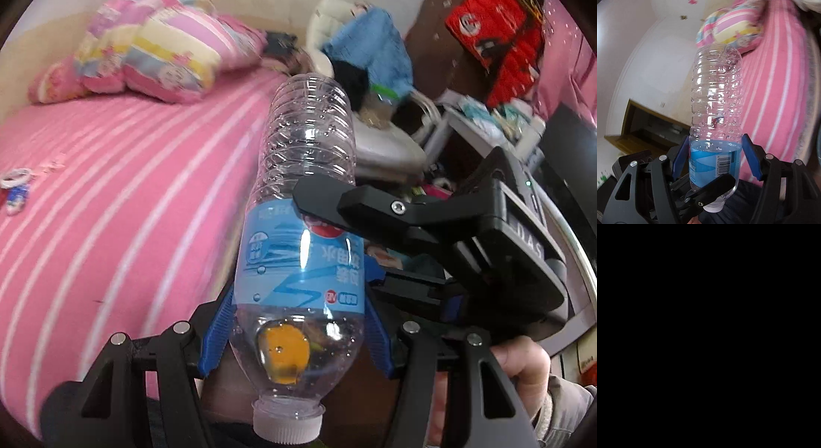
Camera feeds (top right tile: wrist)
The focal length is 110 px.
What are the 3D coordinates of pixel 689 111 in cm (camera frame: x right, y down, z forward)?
(-36.9, -0.5, 204.9)

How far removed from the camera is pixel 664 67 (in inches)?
76.00

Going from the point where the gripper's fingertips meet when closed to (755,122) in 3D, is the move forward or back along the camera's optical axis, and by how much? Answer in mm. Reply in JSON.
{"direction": "forward", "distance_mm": 217}

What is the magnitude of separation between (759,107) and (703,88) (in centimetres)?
31.1

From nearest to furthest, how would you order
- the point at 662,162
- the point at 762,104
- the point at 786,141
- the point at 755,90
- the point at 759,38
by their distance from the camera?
the point at 662,162
the point at 786,141
the point at 762,104
the point at 755,90
the point at 759,38

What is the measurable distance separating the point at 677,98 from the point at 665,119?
0.479m

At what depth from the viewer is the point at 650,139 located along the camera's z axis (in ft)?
9.728

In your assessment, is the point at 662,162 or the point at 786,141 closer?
the point at 662,162

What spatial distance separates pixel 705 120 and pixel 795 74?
383 mm

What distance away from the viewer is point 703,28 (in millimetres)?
670

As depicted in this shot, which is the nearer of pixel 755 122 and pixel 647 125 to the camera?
pixel 755 122

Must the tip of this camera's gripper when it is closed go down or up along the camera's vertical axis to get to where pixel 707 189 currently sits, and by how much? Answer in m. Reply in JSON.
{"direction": "down", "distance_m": 0.032}

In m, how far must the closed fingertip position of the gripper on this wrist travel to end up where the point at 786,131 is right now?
0.263

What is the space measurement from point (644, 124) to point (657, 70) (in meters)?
2.241

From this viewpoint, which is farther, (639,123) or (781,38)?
(639,123)

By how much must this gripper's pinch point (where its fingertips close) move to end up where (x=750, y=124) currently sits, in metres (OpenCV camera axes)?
(0.138, 0.011, 0.232)

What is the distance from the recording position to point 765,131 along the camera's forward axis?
0.305 metres

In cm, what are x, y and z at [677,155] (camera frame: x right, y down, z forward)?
(-2.6, 3.5, 7.8)

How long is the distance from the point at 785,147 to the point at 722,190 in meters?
0.288

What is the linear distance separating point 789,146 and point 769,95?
187 millimetres

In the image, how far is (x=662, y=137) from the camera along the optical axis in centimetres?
315.2

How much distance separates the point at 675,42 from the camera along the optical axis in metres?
1.926

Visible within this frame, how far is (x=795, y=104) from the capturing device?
0.259 m

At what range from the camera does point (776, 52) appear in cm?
32.7

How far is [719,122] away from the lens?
0.306 ft

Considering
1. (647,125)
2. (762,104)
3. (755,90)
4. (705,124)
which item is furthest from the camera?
(647,125)

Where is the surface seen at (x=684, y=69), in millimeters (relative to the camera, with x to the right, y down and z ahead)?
(-507, -847, 1994)
